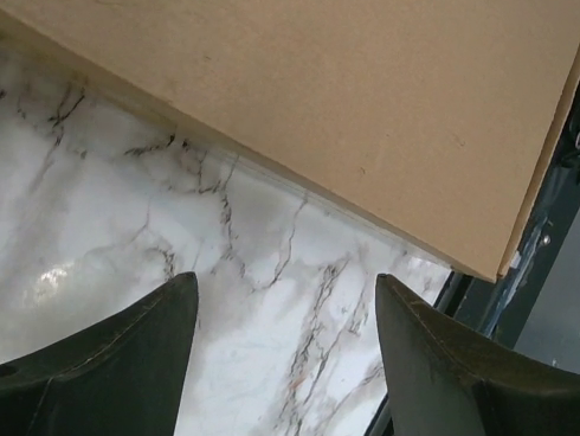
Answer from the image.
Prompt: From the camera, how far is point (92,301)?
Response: 18.5 centimeters

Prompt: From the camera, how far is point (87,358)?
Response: 8.0 centimeters

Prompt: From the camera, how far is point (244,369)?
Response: 24.2 centimeters

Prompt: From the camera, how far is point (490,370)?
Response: 7.0 centimeters

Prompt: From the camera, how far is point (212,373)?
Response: 22.9 centimeters

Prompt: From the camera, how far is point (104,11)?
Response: 10.9 centimeters

